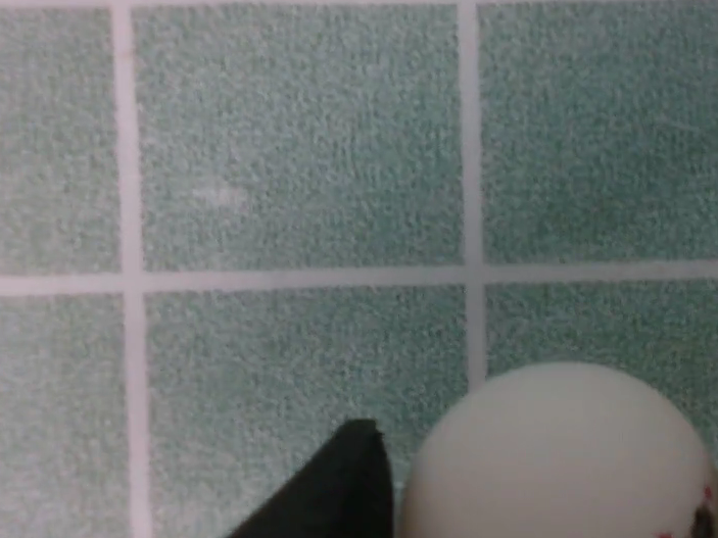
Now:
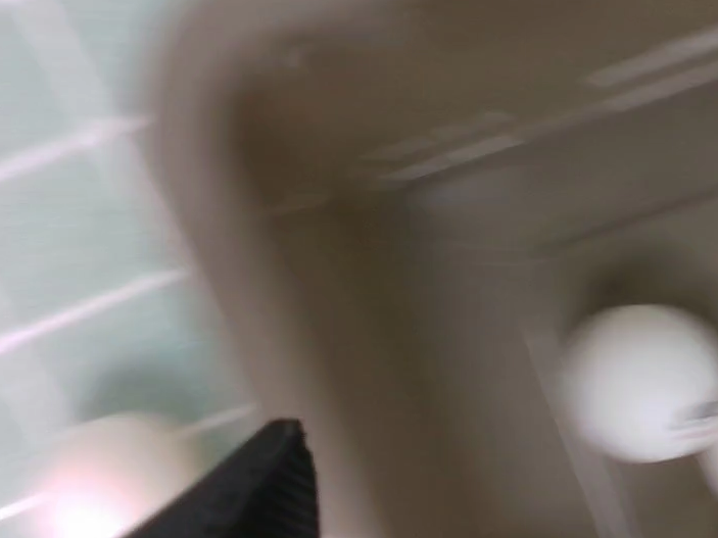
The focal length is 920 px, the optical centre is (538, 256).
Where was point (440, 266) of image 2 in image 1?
out of view
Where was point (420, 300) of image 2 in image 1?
out of view
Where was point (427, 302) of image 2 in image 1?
out of view
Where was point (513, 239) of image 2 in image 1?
out of view
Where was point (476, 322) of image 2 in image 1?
out of view
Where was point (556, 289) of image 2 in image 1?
out of view
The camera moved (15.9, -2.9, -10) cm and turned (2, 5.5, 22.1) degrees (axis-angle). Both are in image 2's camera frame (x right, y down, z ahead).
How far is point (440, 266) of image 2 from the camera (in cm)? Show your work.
Match in image 1: out of view, so can't triangulate
Depth by eye ≈ 24.3 cm
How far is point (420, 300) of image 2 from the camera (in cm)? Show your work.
Match in image 1: out of view, so can't triangulate
Depth by eye ≈ 24.0 cm
